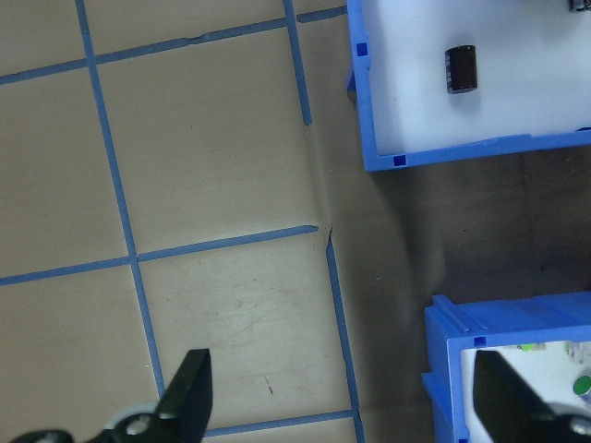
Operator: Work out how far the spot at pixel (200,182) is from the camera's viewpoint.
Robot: 52.2 cm
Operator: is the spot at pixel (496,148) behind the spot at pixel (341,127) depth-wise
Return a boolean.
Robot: False
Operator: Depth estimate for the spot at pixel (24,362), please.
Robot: 55.9 cm
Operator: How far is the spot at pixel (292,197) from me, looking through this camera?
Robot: 51.8 cm
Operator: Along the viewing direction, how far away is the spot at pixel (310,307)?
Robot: 53.1 cm
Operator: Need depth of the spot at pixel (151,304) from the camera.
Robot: 54.2 cm
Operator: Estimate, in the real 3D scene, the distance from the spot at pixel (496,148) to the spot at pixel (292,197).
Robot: 23.4 cm
